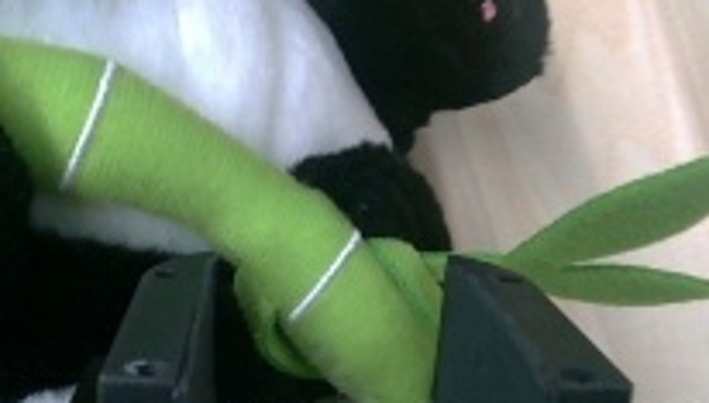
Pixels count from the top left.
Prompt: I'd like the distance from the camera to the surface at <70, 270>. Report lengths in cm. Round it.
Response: 11cm

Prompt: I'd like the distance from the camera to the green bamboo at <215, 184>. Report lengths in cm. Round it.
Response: 10cm

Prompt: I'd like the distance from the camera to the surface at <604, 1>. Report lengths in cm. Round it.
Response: 23cm

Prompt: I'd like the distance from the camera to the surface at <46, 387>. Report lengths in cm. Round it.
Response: 10cm

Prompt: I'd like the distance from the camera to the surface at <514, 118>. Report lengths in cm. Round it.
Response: 22cm

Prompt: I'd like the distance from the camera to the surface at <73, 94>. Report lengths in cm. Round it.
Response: 10cm

